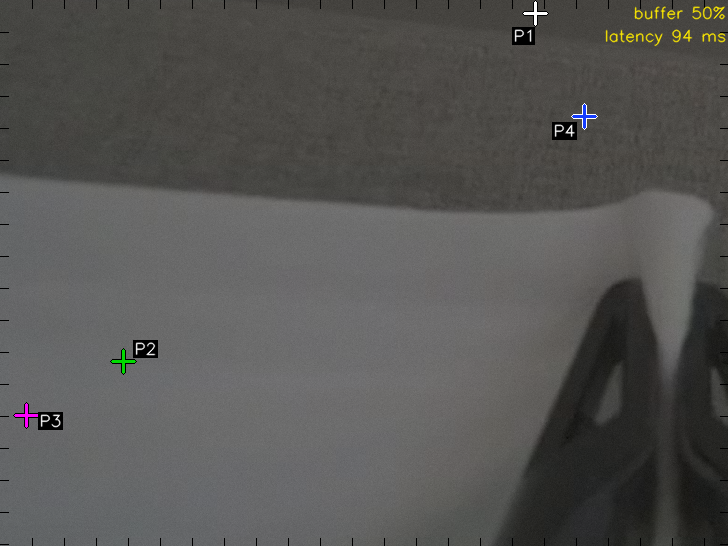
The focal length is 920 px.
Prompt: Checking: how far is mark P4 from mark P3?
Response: 10.6 cm

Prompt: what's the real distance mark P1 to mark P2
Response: 46.8 cm

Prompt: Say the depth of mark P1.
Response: 57.4 cm

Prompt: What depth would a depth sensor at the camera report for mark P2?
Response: 16.6 cm

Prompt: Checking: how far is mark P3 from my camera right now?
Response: 16.8 cm

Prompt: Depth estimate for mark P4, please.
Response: 16.8 cm

